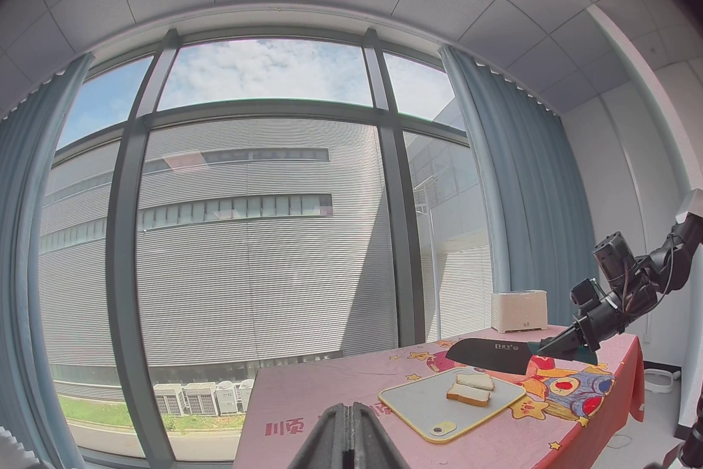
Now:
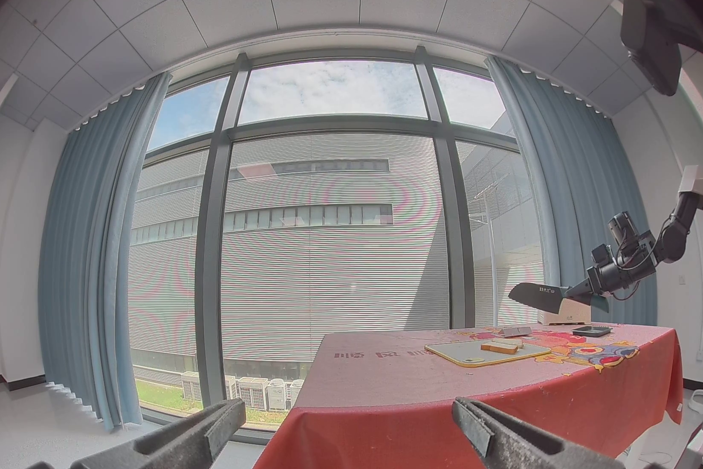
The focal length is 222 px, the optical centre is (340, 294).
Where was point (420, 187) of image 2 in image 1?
[362, 177]
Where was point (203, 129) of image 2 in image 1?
[122, 118]
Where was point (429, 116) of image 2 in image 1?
[374, 104]
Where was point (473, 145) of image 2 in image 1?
[416, 135]
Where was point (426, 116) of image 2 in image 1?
[371, 104]
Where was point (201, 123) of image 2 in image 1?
[120, 111]
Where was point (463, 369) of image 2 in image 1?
[433, 451]
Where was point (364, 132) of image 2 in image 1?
[301, 118]
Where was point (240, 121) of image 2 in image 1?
[161, 106]
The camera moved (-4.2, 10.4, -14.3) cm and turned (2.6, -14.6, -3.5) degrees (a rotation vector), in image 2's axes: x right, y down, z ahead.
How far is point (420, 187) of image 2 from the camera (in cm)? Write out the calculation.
In image 1: (362, 177)
Lens distortion: too large to triangulate
Estimated depth ~ 126.0 cm
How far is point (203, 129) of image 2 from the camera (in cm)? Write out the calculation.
In image 1: (122, 118)
Lens distortion: too large to triangulate
Estimated depth ~ 118.9 cm
